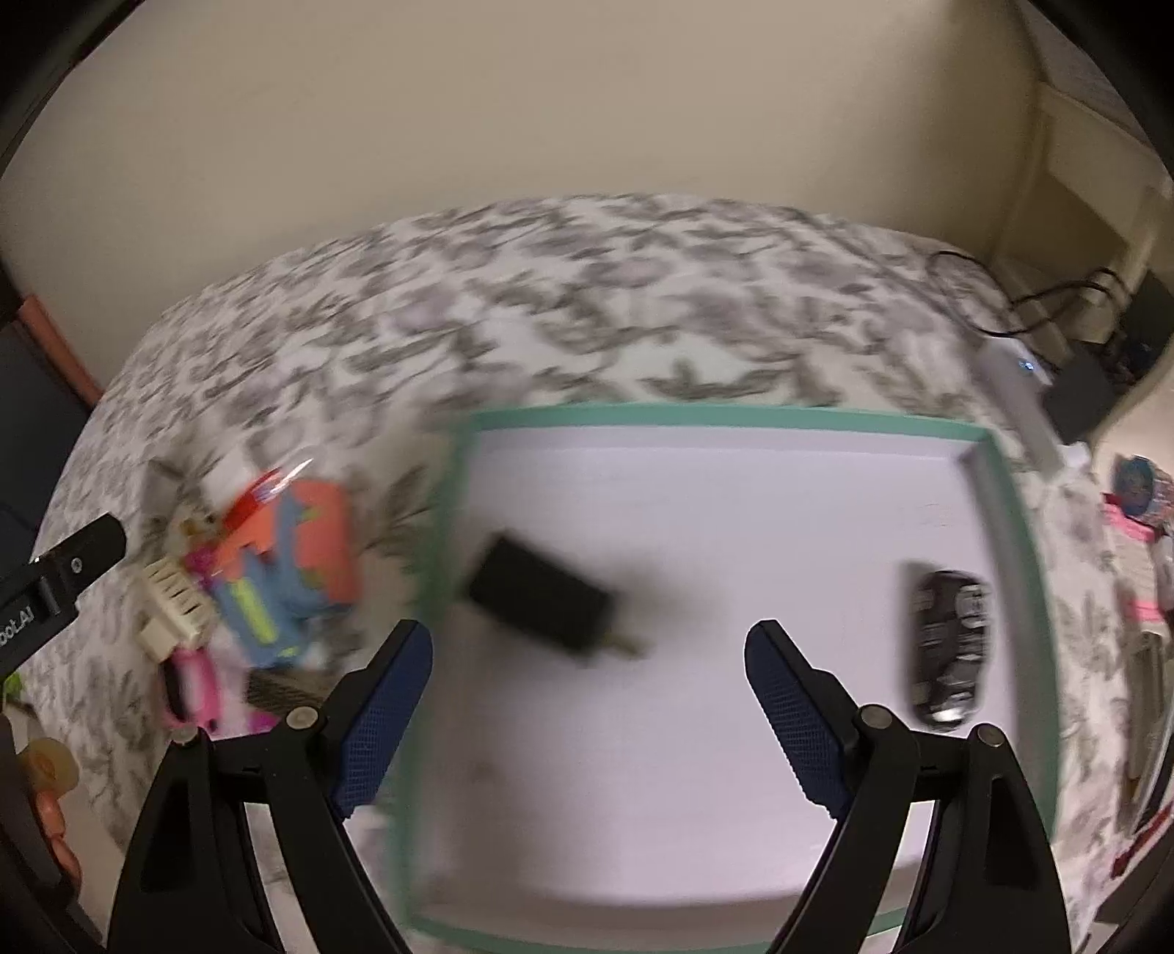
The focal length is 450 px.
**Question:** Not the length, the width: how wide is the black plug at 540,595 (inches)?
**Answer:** 1.1 in

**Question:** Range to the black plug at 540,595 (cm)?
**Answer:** 14.8 cm

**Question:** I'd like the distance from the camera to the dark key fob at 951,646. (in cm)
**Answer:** 12.9 cm

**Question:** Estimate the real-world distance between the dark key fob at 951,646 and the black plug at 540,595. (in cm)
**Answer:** 16.5 cm

